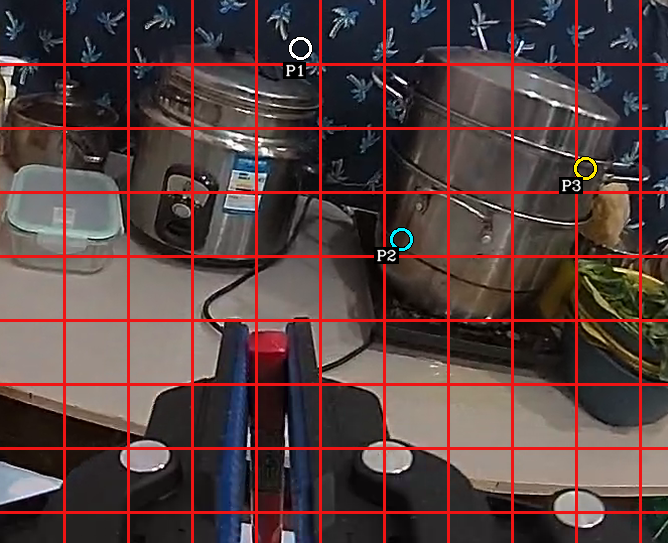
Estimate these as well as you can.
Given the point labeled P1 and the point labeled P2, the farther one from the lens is the point labeled P1.
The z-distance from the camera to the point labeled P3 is 69.8cm.
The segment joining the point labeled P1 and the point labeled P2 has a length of 38.8cm.
